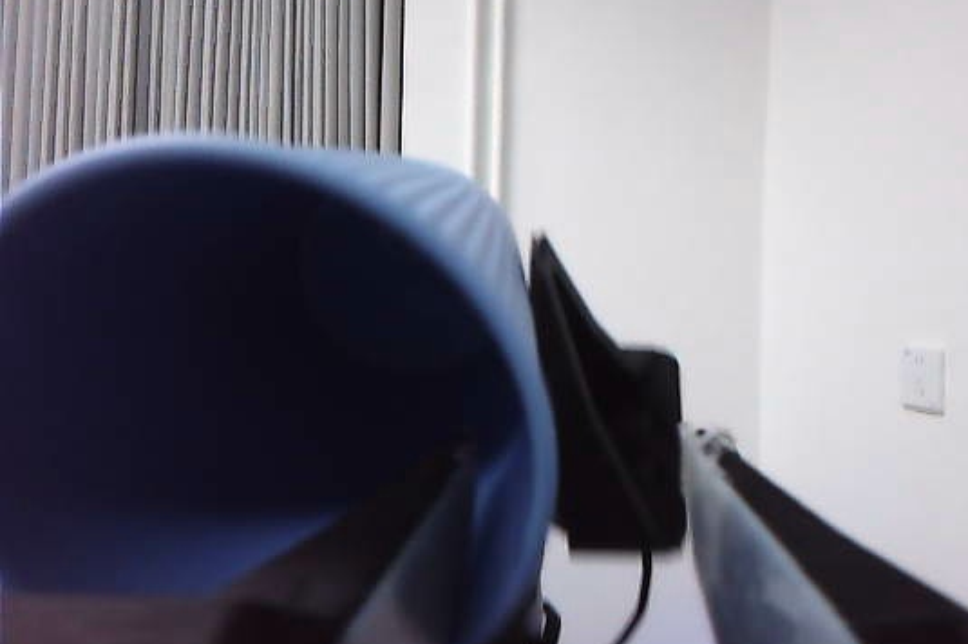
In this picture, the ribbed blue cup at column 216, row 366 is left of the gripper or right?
Left, no doubt.
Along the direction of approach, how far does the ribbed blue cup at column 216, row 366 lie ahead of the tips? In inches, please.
About 0.8 in along the axis.
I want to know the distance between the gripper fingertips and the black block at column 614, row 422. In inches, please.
Around 3.6 in to the black block at column 614, row 422.
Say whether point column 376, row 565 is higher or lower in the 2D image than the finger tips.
In the 2D image, point column 376, row 565 appears lower than the finger tips.
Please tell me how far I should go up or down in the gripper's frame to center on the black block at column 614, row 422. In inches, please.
You'd move 1.5 in down.
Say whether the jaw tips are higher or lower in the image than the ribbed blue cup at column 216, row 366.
The jaw tips are lower in the image.
